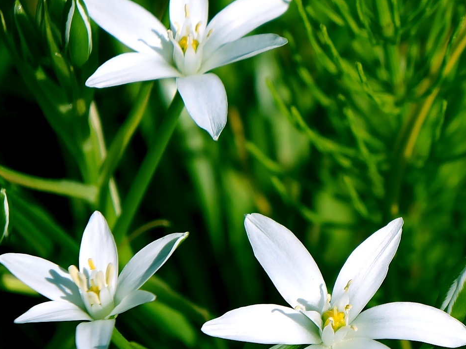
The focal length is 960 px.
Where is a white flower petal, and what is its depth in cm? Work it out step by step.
Pixel: (265, 326)
Endpoints: (203, 325), (319, 330)
Size in the image = √((319 − 203)² + (330 − 325)²) = 116 px
Physical size ≈ 1.8 cm
Depth = focal length × physical size ÷ size in the image = 960 × 1.8 ÷ 116 = 14.9 cm
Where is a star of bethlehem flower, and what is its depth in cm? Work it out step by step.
Pixel: (333, 322)
Endpoints: (232, 310), (464, 344)
Size in the image = √((464 − 232)² + (344 − 310)²) = 234 px
Physical size ≈ 3.6 cm
Depth = focal length × physical size ÷ size in the image = 960 × 3.6 ÷ 234 = 14.8 cm
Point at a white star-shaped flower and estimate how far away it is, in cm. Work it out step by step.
Pixel: (185, 38)
Endpoints: (90, 16), (285, 42)
Size in the image = √((285 − 90)² + (42 − 16)²) = 197 px
Physical size ≈ 3.5 cm
Depth = focal length × physical size ÷ size in the image = 960 × 3.5 ÷ 197 = 17.1 cm
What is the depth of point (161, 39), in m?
0.173
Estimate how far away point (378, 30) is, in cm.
19.1
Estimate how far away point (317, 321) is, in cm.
15.3
